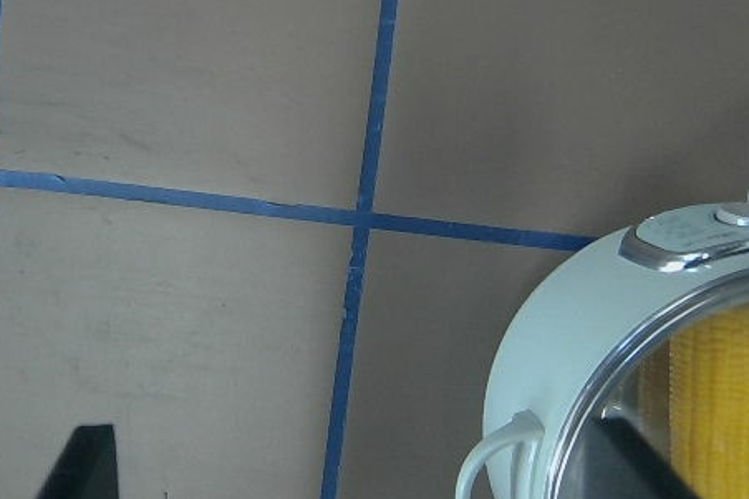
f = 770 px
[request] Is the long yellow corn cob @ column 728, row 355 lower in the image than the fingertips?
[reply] No.
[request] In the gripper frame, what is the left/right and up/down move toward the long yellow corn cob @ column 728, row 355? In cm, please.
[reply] Go 20.7 centimetres to the right and 6.1 centimetres down.
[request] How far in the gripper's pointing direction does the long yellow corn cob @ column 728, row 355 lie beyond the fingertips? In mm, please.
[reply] 213 millimetres more.
